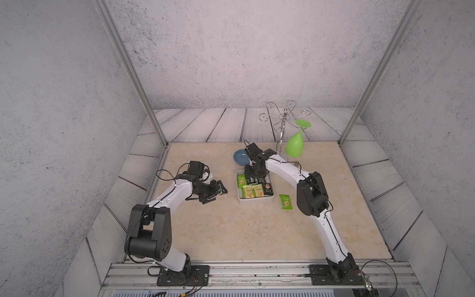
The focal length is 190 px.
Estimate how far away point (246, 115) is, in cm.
112.4
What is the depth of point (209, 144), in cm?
124.4
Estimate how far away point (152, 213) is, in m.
0.486
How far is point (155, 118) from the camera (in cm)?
111.4
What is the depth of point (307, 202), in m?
0.601
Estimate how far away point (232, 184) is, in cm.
103.6
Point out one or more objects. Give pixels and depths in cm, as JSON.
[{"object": "white plastic storage box", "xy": [269, 199], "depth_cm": 95.5}, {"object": "yellow-green cookie packet", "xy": [249, 193], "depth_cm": 95.9}, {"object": "green plastic wine glass", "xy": [294, 148], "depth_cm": 90.5}, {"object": "pale yellow cookie packet", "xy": [257, 189], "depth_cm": 97.1}, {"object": "green cookie packet in box", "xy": [241, 179], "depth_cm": 101.1}]
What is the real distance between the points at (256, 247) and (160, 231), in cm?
50.4
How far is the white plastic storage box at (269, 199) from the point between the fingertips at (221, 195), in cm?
24.8
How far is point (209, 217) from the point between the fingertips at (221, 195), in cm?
12.7
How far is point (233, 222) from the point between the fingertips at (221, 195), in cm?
14.0
